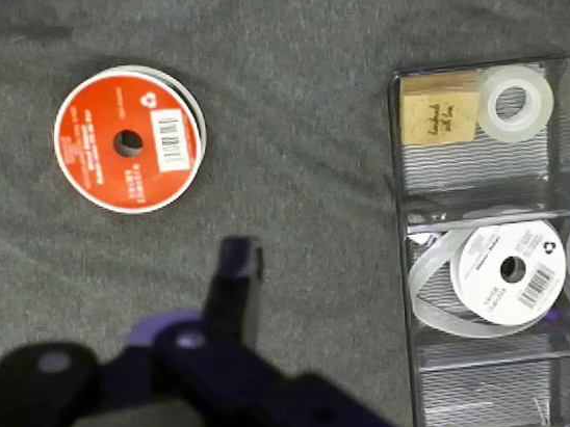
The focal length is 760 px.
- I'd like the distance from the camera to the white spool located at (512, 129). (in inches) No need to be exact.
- 21 inches
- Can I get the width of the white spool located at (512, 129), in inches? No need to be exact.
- 2 inches
